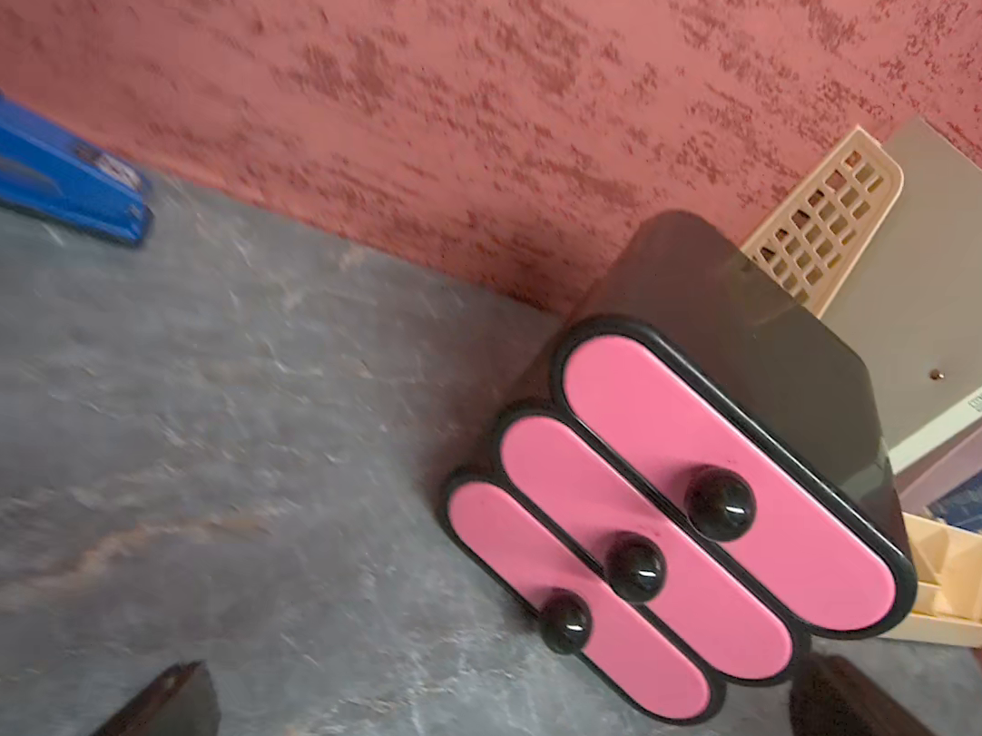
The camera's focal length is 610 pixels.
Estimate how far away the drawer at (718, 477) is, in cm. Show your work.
Actual size: about 17.7 cm
Endpoints: (575, 349), (878, 621)
Apparent size = sqrt((878 - 575)^2 + (621 - 349)^2) = 407 px
Depth = focal length * actual size / apparent size = 610 * 17.7 / 407 = 26.5 cm
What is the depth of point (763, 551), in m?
0.282
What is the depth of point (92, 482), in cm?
28.4
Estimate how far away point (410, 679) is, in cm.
30.8
